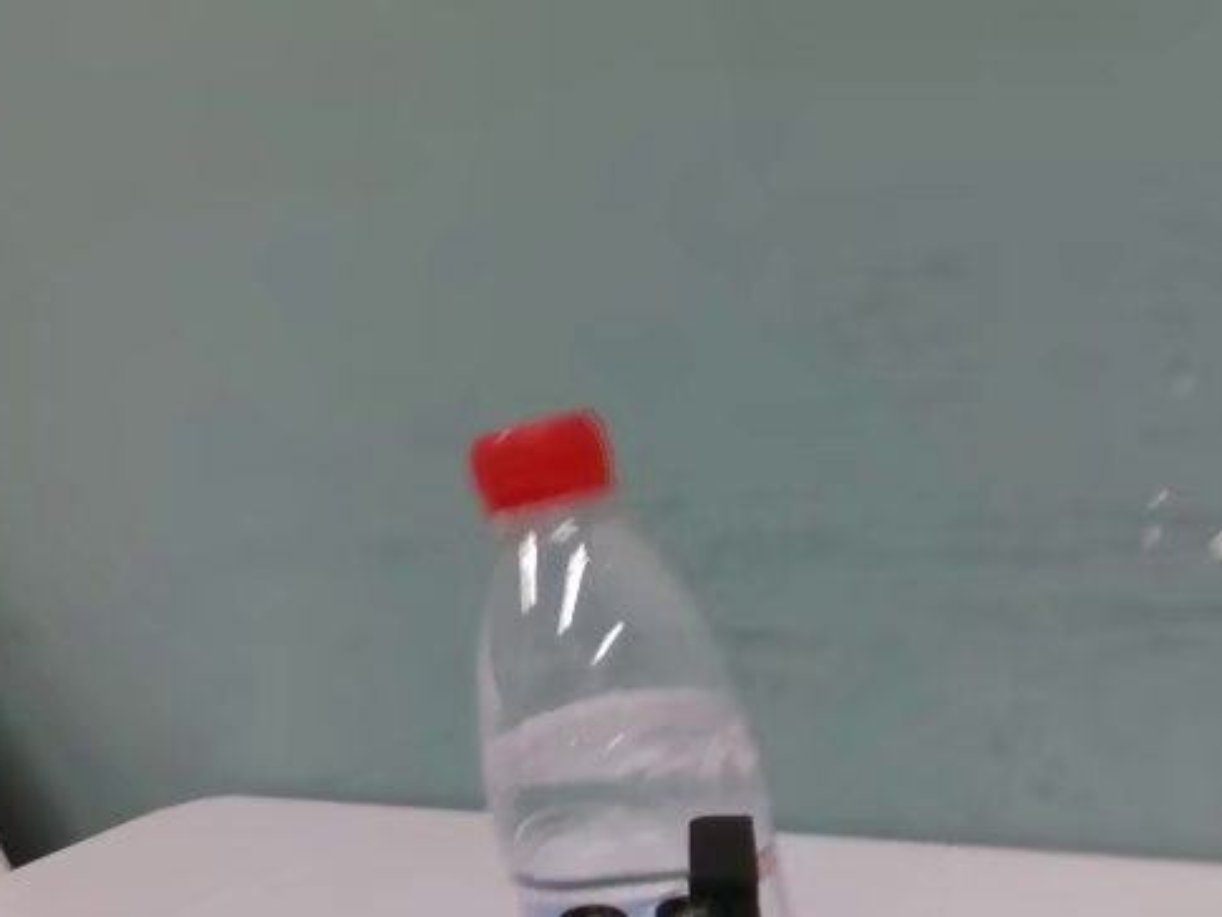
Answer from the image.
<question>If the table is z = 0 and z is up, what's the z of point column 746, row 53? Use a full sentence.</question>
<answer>Relative to the table, the height of point column 746, row 53 is 13.0 in.</answer>
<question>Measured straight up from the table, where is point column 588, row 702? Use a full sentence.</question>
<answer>Measured up from the table, point column 588, row 702 is at 6.5 in.</answer>
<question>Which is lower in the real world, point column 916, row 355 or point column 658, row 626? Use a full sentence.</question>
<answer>The one that's lower is point column 658, row 626.</answer>
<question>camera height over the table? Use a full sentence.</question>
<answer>The camera is 9.5 in above the table.</answer>
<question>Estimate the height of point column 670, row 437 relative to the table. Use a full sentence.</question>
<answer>Measured up from the table, point column 670, row 437 is at 7.4 in.</answer>
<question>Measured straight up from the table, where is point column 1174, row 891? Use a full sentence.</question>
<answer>Point column 1174, row 891 is 0.0 in above the table.</answer>
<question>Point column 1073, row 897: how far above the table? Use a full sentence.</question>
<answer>Point column 1073, row 897 is 0.0 in above the table.</answer>
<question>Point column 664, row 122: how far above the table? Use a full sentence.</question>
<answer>Point column 664, row 122 is 12.5 in above the table.</answer>
